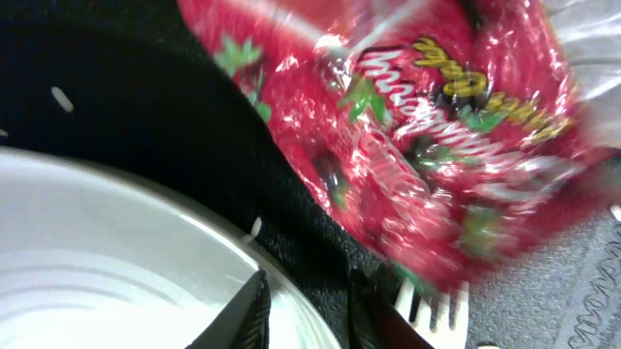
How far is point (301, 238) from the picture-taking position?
0.095 metres

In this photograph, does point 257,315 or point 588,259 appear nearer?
point 257,315

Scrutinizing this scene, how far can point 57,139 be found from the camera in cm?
8.5

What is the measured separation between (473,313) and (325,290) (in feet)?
0.166

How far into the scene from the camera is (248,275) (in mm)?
95

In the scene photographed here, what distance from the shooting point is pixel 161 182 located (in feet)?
0.291

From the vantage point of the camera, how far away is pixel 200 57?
0.077 metres

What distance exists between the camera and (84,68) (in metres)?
0.079

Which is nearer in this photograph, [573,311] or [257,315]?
[257,315]

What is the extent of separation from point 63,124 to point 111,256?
0.040 meters

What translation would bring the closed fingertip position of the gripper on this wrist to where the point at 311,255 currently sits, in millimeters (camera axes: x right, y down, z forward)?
(1, -9, 1)

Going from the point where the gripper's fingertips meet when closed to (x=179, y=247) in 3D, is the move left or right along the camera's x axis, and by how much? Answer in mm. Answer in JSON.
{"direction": "left", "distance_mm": 37}

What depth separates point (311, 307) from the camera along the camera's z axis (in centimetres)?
10.0

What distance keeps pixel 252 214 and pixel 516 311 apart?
0.093 meters

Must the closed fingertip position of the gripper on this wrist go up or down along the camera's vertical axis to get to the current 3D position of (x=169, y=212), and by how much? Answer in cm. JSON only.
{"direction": "up", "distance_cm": 2.3}

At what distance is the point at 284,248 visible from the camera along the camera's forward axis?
0.096 meters

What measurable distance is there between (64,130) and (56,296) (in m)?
0.056

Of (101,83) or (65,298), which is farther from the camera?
(65,298)

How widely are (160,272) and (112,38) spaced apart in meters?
0.067

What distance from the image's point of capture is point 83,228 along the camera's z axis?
0.298ft

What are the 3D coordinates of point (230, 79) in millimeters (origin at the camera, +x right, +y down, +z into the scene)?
(-20, -24, 78)

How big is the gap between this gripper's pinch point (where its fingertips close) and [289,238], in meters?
0.016

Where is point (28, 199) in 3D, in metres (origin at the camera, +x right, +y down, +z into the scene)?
(-0.080, 0.007, 0.088)

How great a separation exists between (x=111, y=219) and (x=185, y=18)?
0.059m

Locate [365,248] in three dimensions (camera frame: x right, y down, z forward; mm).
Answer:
(16, 22, 95)
